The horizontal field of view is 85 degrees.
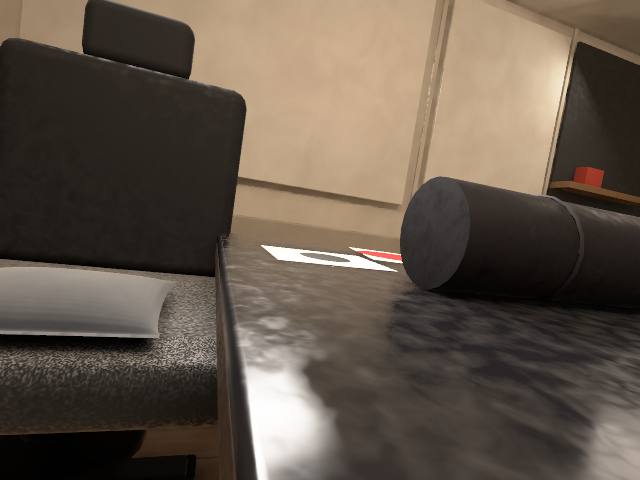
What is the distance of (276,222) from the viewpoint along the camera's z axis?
2476 millimetres

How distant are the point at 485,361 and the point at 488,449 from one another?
0.586 feet

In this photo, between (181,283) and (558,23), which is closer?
(181,283)

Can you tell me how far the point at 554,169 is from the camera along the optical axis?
3385mm

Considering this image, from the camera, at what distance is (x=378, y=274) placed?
0.923 meters

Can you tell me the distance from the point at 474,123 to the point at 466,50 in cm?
60.2

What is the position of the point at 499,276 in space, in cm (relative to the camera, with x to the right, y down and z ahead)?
(38.2, 7.8, 74.4)

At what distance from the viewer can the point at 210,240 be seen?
1.352 metres

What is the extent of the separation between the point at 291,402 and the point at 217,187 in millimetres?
1195

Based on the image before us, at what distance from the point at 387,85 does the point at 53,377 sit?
9.291 feet

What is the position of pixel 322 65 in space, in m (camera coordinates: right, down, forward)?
(0.019, -1.308, 2.623)

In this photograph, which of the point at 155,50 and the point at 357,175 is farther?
the point at 357,175

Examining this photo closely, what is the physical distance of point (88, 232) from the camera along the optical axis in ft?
4.036

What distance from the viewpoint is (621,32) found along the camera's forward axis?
3.319 m

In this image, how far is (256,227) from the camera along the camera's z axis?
244.0 centimetres

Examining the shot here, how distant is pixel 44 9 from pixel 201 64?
915 millimetres

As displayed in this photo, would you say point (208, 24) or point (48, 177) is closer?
point (48, 177)

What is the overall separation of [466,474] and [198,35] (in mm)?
2788

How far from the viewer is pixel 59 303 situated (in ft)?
2.129

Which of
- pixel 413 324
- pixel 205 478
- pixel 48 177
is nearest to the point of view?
pixel 413 324

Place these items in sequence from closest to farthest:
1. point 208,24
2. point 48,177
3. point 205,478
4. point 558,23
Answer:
point 205,478 < point 48,177 < point 208,24 < point 558,23

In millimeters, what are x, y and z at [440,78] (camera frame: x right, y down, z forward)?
(1039, -1392, 3017)

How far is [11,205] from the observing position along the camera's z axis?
1157mm
